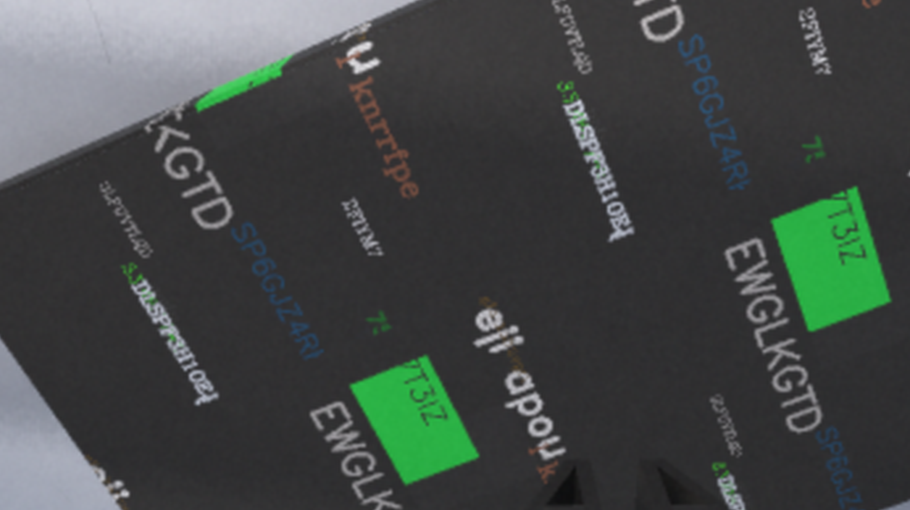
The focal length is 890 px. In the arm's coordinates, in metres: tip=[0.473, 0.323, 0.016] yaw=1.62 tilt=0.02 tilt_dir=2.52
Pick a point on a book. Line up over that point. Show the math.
Book: pixel (577, 248)
Going straight down, the gripper lands at: (577, 334)
Error right in the image ≈ -0.001 m
Error up in the image ≈ 0.017 m
Image right, in the arm's axes = (cos(yaw), sin(yaw)) = (cos(1.62), sin(1.62)) = (-0.049, 0.999)
Image up, in the arm's axes = (-sin(yaw), cos(yaw)) = (-0.999, -0.049)
Move = error right × image right + error up × image up = -0.001 × (-0.049, 0.999) + 0.017 × (-0.999, -0.049) = (-0.017, -0.002) m
New position = tip + move = (0.473, 0.323) + (-0.017, -0.002) = (0.456, 0.321) m
Length of the move = √((-0.017)² + (-0.002)²) = 0.017 m
Already lined up (within 0.02 m)? 0.017 < 0.02, so yes
